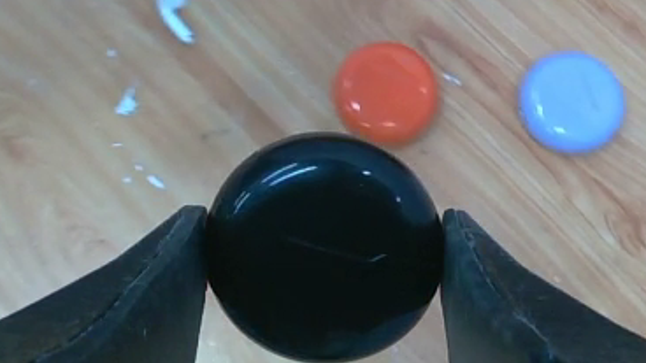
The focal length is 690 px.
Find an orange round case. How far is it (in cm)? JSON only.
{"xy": [385, 92], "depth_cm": 31.8}
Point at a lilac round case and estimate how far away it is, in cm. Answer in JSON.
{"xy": [573, 102], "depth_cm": 32.0}
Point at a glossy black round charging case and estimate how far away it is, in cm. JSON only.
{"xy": [322, 248], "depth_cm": 13.3}
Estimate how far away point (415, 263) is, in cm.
13.3
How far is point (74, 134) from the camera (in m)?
0.326
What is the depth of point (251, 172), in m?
0.134
